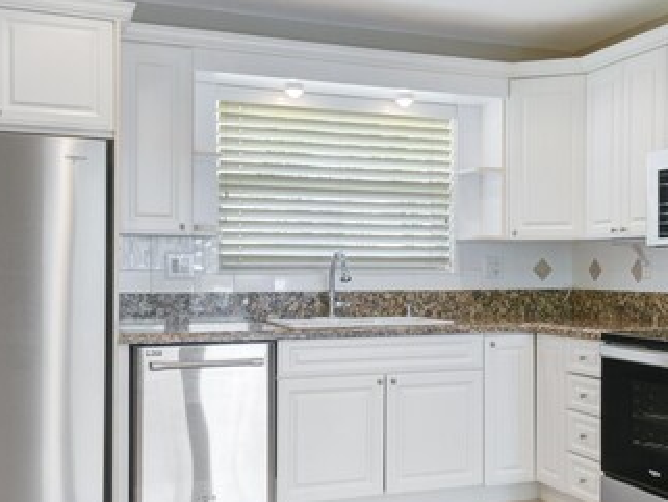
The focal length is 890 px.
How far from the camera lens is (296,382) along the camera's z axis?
396cm

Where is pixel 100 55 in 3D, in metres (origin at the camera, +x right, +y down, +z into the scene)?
(-0.89, -0.75, 3.66)

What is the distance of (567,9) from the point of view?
430cm

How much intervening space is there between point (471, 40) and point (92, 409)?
2787 millimetres

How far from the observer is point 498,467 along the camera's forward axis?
13.9 ft

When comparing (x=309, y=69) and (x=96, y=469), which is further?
(x=309, y=69)

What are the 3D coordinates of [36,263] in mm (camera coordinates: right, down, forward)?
(-1077, 52, 3419)

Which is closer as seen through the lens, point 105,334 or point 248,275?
point 105,334

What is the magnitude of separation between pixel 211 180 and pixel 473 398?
5.44ft

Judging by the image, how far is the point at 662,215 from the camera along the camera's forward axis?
3.76 m

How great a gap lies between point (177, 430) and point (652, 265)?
7.94 feet

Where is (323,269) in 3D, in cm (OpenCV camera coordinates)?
(-5, 10, 464)

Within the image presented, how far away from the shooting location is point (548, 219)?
4.55 metres

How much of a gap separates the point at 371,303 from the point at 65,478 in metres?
1.82

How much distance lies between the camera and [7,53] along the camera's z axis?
3.56 meters

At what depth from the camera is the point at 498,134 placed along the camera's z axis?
4.65 meters

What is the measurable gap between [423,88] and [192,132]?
1.18 meters

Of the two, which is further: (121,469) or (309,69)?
(309,69)

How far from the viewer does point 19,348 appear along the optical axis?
340 cm

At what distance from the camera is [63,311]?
345 cm

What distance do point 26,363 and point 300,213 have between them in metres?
1.69
